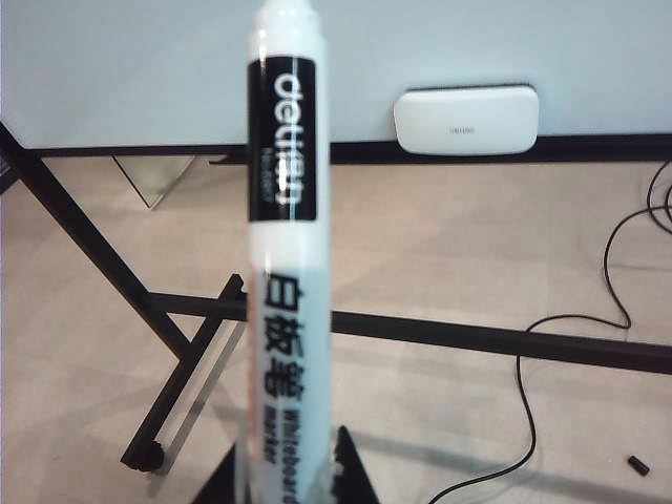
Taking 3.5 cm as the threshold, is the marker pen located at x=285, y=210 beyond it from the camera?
Yes

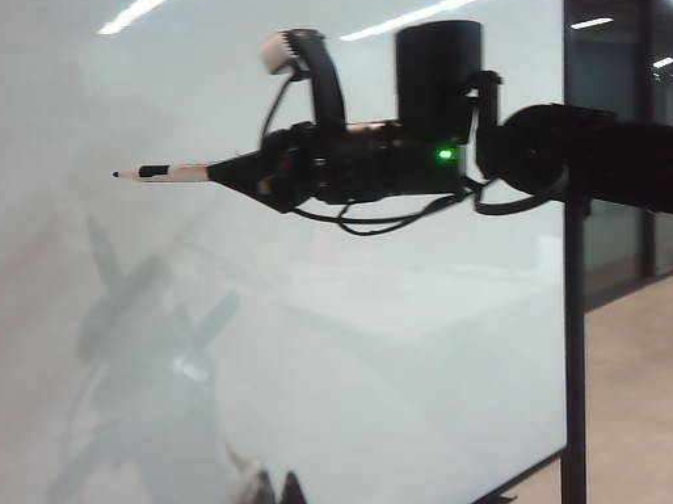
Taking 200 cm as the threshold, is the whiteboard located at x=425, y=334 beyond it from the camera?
No

